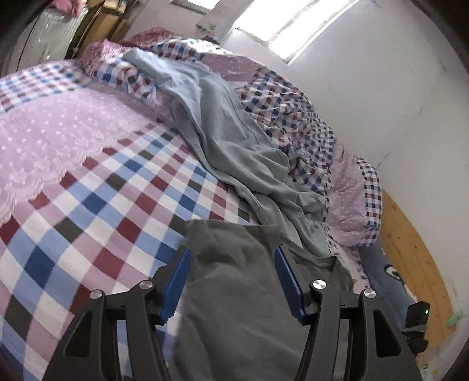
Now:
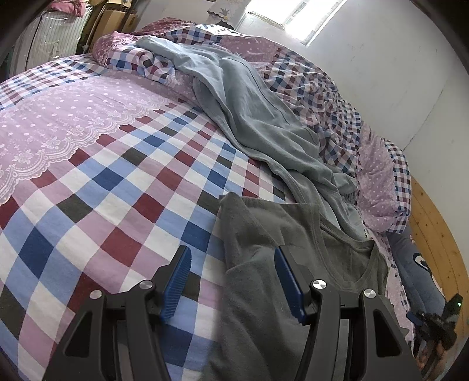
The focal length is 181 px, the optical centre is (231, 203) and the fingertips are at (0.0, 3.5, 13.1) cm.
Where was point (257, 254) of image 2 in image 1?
[215, 271]
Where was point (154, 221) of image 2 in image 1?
[133, 241]
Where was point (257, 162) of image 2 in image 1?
[225, 185]
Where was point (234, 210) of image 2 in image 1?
[199, 235]
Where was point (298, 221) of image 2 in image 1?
[259, 240]
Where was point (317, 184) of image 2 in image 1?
[281, 205]
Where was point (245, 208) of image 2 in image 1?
[208, 234]
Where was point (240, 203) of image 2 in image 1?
[204, 230]
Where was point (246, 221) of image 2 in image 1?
[208, 243]
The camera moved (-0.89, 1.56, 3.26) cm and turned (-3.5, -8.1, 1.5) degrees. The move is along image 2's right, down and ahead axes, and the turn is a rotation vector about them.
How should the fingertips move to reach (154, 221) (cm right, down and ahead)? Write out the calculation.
Match in image 1: (133, 241)
Lens distortion: too large to triangulate
Estimated depth ≈ 14.2 cm
Right of the camera ≈ -6.4 cm
Down from the camera ≈ 1.5 cm
From the fingertips = (right, down, depth) − fingertips = (-6.4, 1.5, 14.2) − (0.0, 3.5, 13.1) = (-6.4, -2.0, 1.1) cm
Between the fingers? no
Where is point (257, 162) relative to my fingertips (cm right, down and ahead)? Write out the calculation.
Match in image 1: (225, 185)
Lens distortion: too large to triangulate
Estimated depth ≈ 31.4 cm
Right of the camera ≈ 4.7 cm
Down from the camera ≈ -7.3 cm
From the fingertips = (right, down, depth) − fingertips = (4.7, -7.3, 31.4) − (0.0, 3.5, 13.1) = (4.7, -10.8, 18.3) cm
Between the fingers? no
